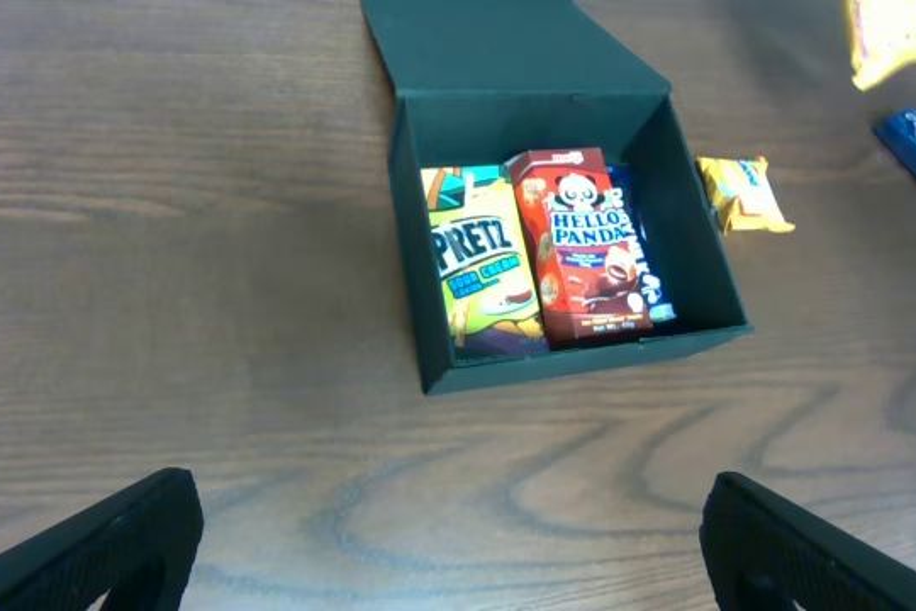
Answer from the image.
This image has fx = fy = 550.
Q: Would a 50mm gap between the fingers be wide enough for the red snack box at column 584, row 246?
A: No.
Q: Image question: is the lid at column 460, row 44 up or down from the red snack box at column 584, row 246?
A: Up.
